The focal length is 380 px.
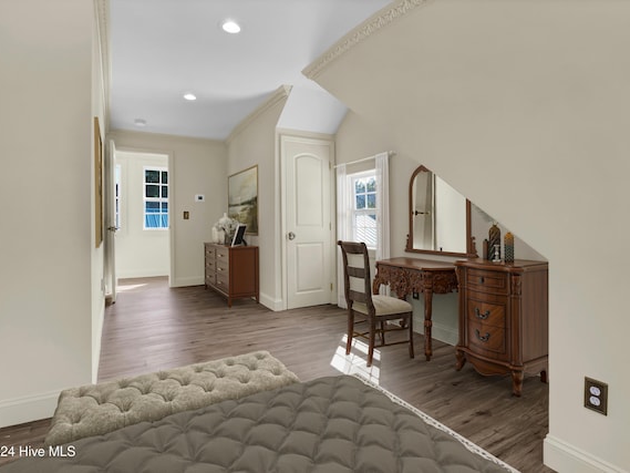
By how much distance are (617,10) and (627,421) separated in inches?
58.3

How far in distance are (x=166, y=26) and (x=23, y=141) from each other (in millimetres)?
1561

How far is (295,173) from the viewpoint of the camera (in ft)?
16.4

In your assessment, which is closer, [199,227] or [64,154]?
[64,154]

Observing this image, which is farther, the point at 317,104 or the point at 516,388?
the point at 317,104

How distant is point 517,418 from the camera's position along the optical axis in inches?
85.1

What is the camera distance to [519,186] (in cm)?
166

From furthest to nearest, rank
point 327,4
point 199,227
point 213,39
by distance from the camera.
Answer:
1. point 199,227
2. point 213,39
3. point 327,4

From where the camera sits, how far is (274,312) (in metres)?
4.81

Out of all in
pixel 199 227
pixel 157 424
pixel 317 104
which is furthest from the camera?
pixel 199 227

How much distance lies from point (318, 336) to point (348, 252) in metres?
1.10

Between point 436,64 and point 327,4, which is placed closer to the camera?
point 436,64

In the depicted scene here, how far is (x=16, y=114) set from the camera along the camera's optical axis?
219 cm

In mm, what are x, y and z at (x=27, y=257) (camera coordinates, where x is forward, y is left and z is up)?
(2236, 1652, -121)

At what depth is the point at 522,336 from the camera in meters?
2.40

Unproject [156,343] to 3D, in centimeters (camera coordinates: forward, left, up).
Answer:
(364, 150, -102)

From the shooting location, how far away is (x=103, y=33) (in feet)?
10.5

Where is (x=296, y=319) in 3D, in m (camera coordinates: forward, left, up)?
(4.44, 0.22, -0.97)

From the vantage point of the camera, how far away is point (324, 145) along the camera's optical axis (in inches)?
204

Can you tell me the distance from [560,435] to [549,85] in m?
1.50

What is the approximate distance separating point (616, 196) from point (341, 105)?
379 centimetres

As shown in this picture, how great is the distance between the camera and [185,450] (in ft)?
3.29

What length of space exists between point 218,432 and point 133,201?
315 inches
